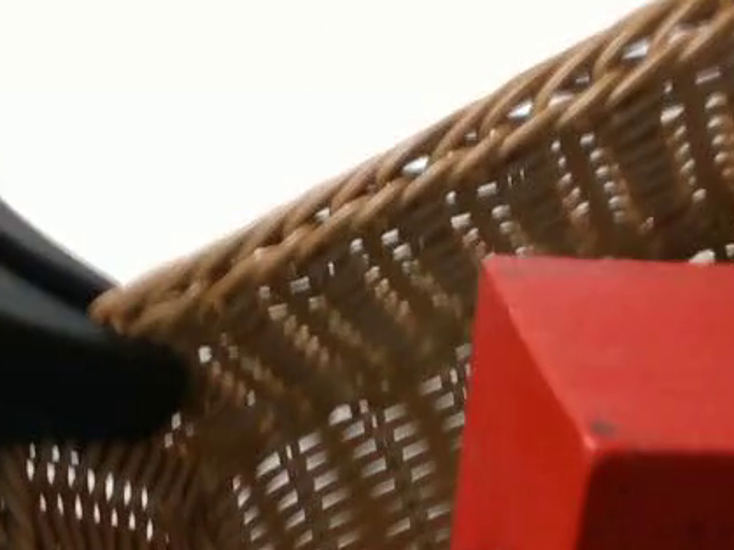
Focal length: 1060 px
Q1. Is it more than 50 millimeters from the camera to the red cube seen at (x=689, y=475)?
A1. Yes.

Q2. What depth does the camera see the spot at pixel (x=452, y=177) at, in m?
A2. 0.24 meters, roughly.

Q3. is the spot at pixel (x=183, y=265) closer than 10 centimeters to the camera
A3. No.

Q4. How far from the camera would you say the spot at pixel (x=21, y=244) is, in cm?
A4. Around 23 centimeters.

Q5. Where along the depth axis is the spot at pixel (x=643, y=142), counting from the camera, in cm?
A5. It's 24 centimeters away.

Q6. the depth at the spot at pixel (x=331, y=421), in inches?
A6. About 11 inches.

